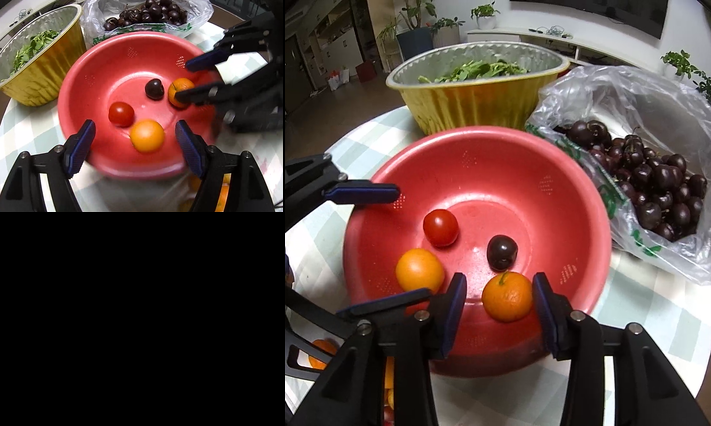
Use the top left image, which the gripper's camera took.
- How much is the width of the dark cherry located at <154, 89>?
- 2.6 cm
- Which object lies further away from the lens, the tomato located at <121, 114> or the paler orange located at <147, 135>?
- the tomato
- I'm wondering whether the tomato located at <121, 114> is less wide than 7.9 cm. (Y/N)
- Y
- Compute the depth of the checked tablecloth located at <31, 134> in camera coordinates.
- 17.3 cm
